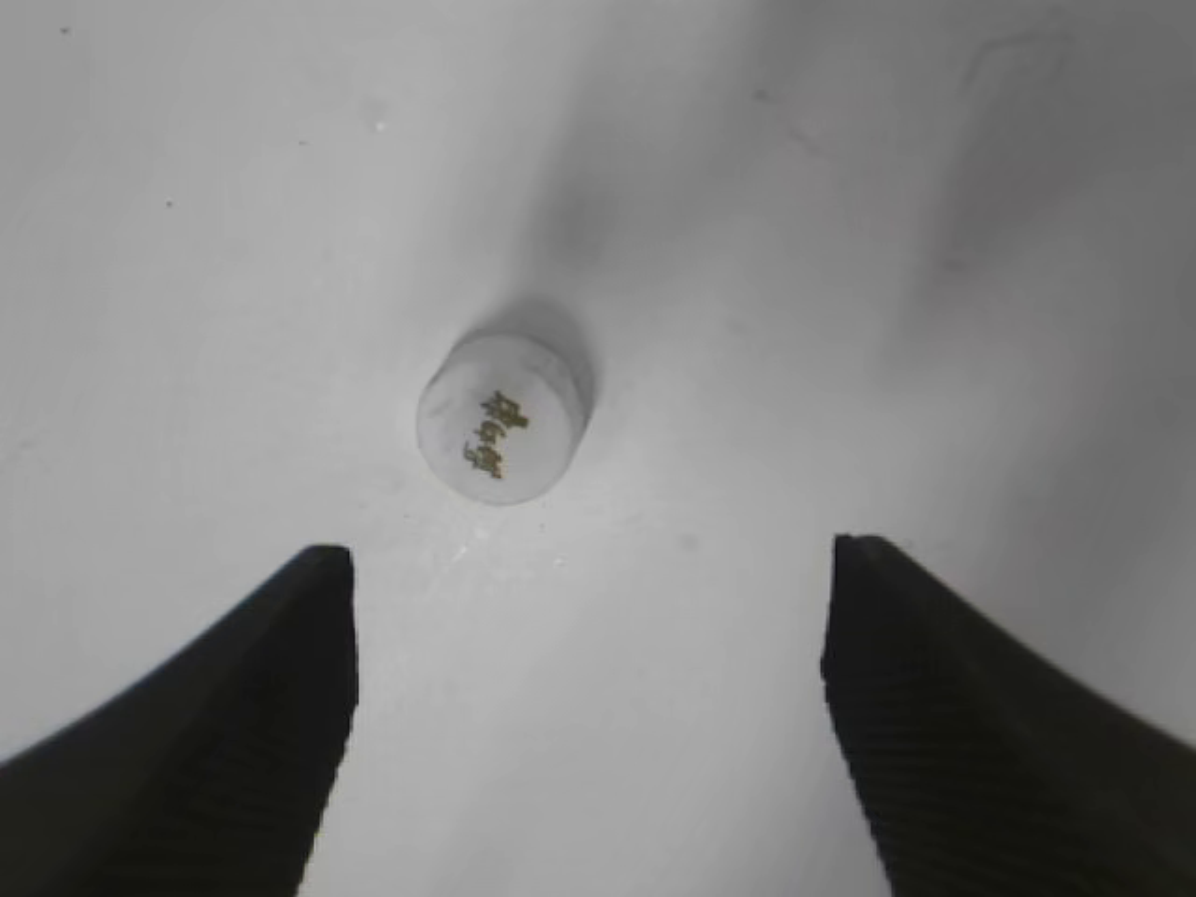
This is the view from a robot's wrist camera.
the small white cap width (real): 2.8 cm.
